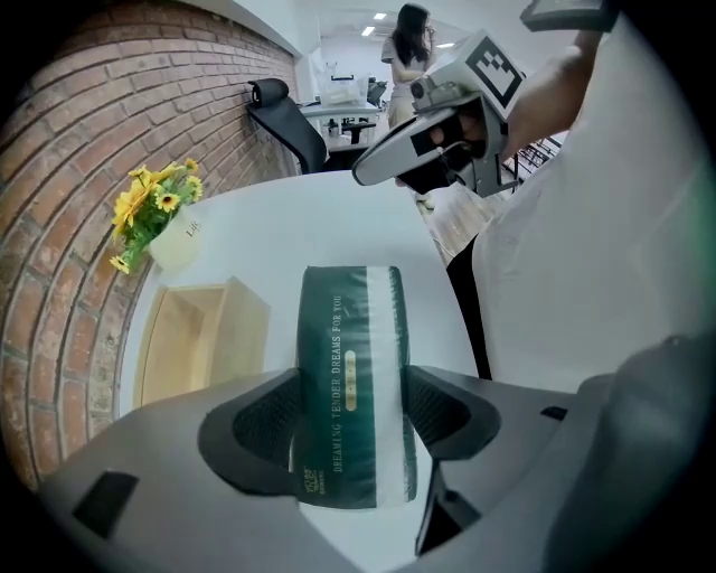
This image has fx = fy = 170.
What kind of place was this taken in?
It looks like an office or workroom with a brick wall.
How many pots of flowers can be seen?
There is one pot of flowers.
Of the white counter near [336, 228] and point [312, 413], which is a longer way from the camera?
white counter near [336, 228]
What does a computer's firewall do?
It monitors network traffic and blocks connections that aren't allowed by its rules.
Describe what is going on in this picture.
A gripper is holding a dark green package with a pale stripe above a white table. A wooden box and a pot of yellow flowers are also on the table, beside a brick wall. In the background there are a black office chair and a person with long dark hair.
